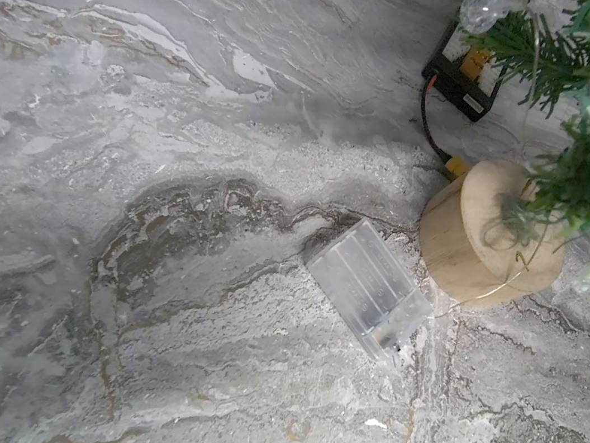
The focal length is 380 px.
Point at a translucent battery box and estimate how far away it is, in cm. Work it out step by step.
Pixel: (369, 286)
Opposite edges: (334, 240), (408, 339)
Span in the image = √((408 − 334)² + (339 − 240)²) = 124 px
Physical span ≈ 7.6 cm
Distance = focal length × physical span ÷ span in the image = 380 × 7.6 ÷ 124 = 23.3 cm
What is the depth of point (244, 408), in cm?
21.2
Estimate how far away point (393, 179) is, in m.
0.30
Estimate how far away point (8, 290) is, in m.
0.19
